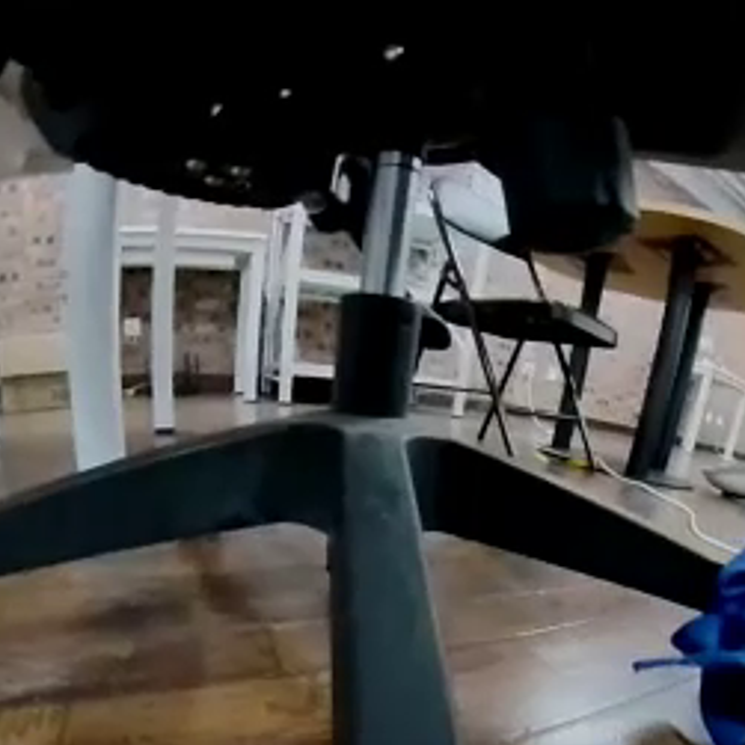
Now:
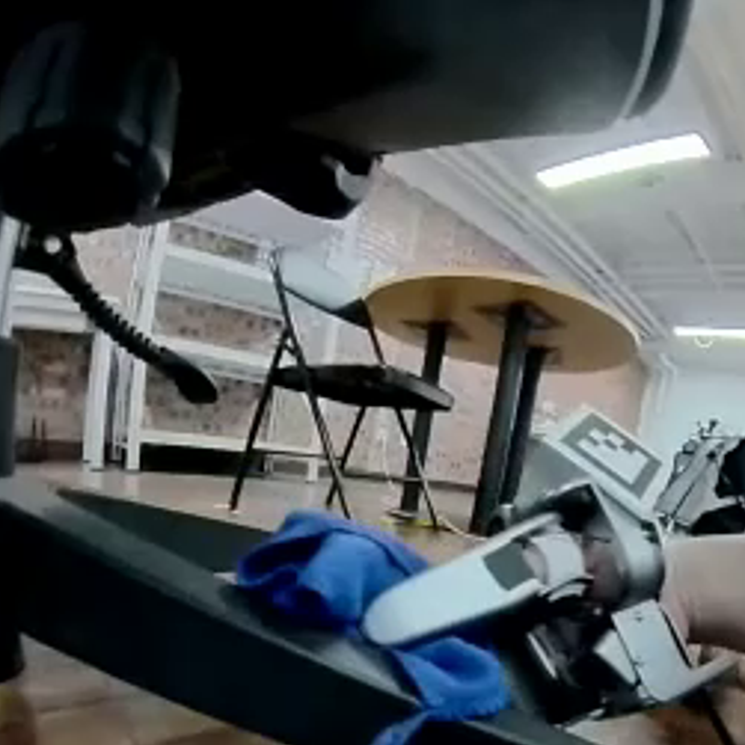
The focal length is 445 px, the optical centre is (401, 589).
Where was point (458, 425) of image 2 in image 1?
[609, 360]
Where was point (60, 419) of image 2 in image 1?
[212, 354]
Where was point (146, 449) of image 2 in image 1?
[298, 382]
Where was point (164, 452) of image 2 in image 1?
[315, 384]
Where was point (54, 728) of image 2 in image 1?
[291, 637]
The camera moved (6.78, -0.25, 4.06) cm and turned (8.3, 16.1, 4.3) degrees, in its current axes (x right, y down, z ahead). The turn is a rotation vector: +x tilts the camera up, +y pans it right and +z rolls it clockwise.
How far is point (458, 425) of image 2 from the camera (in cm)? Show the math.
In image 1: (609, 360)
Lens distortion: too large to triangulate
Depth: about 379.7 cm
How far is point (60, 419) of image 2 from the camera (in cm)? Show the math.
In image 1: (212, 354)
Lens distortion: too large to triangulate
Depth: about 195.0 cm
